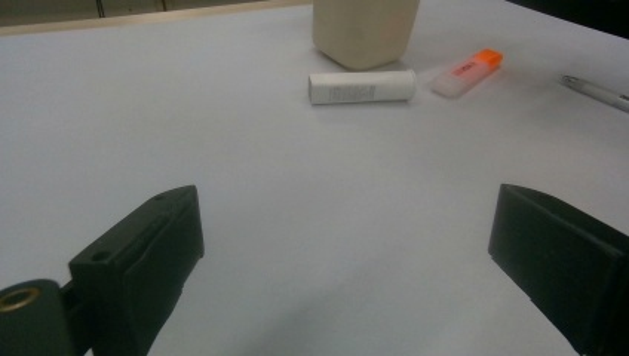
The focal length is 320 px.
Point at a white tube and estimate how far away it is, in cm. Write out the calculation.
Pixel: (359, 88)
Opposite edges: (309, 89), (415, 85)
Size in pixels = sqrt((415 - 309)**2 + (89 - 85)**2) = 106 px
Real size ~ 8.9 cm
Distance from the camera = focal length * real size / size in pixels = 320 * 8.9 / 106 = 26.9 cm
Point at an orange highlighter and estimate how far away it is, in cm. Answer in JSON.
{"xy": [466, 71], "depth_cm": 30.3}
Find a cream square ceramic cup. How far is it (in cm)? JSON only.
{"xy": [367, 30], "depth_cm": 28.1}
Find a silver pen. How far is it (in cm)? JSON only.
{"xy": [598, 92], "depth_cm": 31.7}
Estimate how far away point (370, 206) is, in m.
0.19
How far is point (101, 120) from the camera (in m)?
0.23
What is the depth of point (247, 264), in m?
0.16
